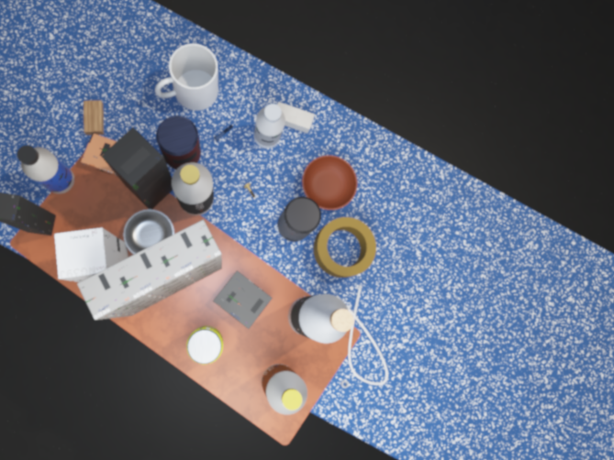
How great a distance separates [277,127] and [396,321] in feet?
1.434

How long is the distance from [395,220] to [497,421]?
43.6cm

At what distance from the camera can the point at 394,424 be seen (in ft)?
3.256

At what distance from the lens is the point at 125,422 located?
1.758 metres

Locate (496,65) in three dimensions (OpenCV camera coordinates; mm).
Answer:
(780, -679, 2189)

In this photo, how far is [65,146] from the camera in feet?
3.181

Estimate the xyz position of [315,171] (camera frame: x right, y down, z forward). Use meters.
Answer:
(0.016, -0.116, 1.033)

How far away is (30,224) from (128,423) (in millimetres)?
1163

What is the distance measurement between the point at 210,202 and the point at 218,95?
23.5cm

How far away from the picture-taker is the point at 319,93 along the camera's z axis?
1067 millimetres

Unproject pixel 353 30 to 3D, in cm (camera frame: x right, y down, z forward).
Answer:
(18.8, -80.9, 211.2)

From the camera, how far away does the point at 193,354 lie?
0.843m

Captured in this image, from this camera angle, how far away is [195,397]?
1.809m

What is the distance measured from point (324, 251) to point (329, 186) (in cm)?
14.4

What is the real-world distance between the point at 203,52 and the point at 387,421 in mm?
776

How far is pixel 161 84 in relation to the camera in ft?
3.050

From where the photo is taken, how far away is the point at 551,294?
3.547ft

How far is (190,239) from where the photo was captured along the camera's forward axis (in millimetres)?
702
